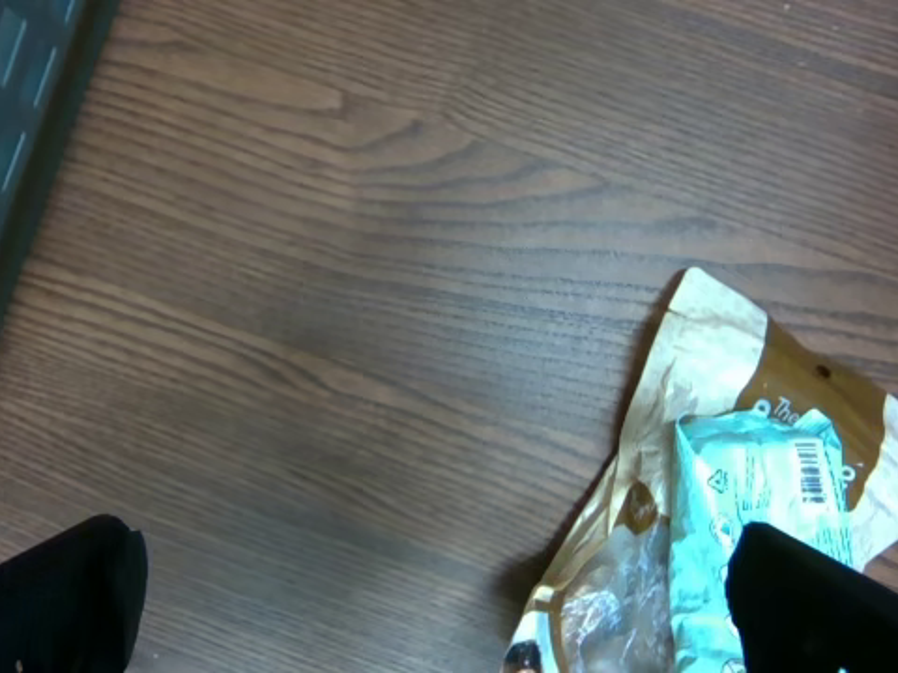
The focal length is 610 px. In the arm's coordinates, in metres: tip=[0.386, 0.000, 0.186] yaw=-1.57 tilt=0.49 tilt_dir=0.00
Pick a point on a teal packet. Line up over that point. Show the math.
Teal packet: at (762, 475)
Going straight down, the gripper lands at: (420, 422)
Gap right in the picture ≈ 0.135 m
Gap up in the picture ≈ -0.014 m
Picture right, in the arm's axes = (cos(yaw), sin(yaw)) = (cos(-1.57), sin(-1.57)) = (0.001, -1.000)
Picture up, in the arm's axes = (-sin(yaw), cos(yaw)) = (1.000, 0.001)
Move = gap right × picture right + gap up × picture up = 0.135 × (0.001, -1.000) + (-0.014) × (1.000, 0.001) = (-0.014, -0.135) m
New position = tip + move = (0.386, 0.000) + (-0.014, -0.135) = (0.372, -0.135) m
Distance to move = √((-0.014)² + (-0.135)²) = 0.136 m
Lined up already (within 0.02 m)? 0.136 ≥ 0.02, so no
